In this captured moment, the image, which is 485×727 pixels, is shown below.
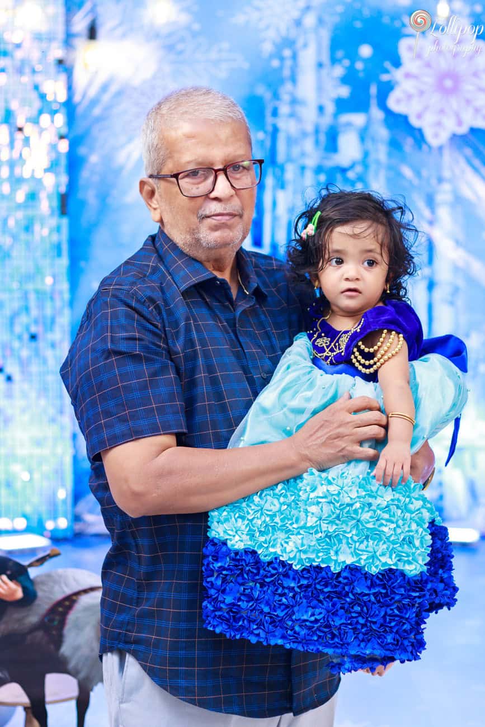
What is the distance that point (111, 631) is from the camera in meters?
1.64

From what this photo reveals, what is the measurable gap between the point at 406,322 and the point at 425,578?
1.82 feet

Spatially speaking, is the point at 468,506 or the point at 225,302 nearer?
the point at 225,302

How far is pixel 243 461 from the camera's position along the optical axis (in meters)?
1.47

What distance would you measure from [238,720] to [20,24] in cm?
319

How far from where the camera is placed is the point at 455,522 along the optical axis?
387 cm

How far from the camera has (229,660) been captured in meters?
1.60

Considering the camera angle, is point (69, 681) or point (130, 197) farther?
point (130, 197)

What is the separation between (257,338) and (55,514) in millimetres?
2256

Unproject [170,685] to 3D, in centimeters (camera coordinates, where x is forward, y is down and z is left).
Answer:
(156, 66, 15)

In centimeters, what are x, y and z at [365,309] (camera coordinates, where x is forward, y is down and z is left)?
(176, -13, -28)

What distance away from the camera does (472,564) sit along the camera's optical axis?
12.1 ft

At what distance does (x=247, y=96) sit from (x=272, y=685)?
9.30 ft

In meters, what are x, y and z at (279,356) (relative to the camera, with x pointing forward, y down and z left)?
(1.79, -0.02, -0.09)

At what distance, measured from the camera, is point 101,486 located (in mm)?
1662

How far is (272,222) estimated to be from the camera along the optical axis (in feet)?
12.2

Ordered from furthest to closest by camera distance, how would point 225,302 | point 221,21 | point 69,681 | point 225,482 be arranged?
point 221,21 → point 69,681 → point 225,302 → point 225,482

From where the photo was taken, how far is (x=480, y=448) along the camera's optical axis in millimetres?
3814

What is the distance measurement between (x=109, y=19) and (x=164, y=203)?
2.33 meters

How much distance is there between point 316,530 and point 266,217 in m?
2.53

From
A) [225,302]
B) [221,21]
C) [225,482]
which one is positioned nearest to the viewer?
[225,482]

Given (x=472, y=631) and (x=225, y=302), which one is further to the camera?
(x=472, y=631)

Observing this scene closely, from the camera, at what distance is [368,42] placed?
3.67m
